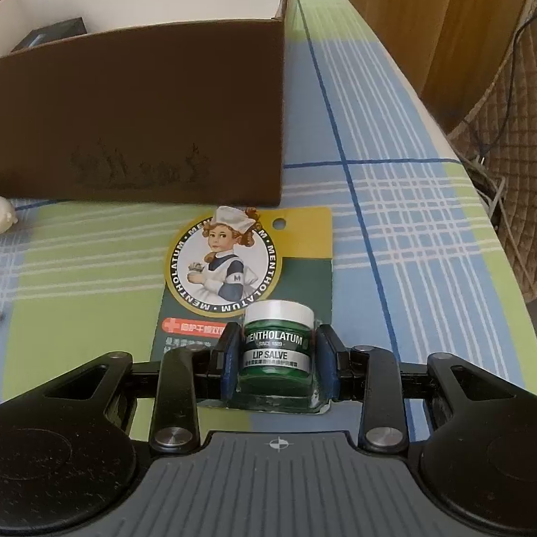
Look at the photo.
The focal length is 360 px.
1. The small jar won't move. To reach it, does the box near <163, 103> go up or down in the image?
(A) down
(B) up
(A)
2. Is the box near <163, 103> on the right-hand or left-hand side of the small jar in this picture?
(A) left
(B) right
(A)
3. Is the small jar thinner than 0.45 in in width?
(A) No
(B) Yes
(A)
